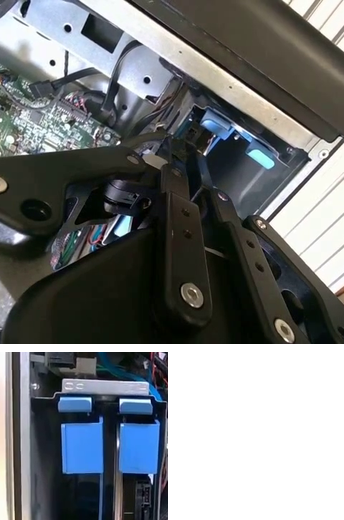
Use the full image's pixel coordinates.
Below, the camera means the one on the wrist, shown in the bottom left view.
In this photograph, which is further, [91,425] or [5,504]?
[5,504]

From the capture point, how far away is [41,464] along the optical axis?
186 millimetres

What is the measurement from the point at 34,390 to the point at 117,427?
46mm

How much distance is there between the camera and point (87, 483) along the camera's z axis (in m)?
0.32

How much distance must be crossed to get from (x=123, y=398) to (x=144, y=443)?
25mm

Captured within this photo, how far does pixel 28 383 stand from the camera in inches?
5.78

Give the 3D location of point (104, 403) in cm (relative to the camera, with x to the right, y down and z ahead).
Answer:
(1.1, -1.7, 16.1)

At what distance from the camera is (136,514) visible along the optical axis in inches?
6.54

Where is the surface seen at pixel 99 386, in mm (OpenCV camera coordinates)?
(8, -25, 158)

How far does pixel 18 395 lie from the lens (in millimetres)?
147

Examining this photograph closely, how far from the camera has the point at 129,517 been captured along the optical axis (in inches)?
6.57

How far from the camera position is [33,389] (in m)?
0.16

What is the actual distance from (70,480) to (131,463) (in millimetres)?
159

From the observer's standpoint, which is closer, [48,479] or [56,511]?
[48,479]

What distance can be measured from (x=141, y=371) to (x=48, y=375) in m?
0.07

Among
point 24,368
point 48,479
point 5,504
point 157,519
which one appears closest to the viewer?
point 24,368

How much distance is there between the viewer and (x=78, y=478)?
0.32 meters

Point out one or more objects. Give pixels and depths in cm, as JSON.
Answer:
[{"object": "disk", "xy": [138, 447], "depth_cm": 15.8}, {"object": "case wall", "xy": [22, 460], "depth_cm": 14.9}]
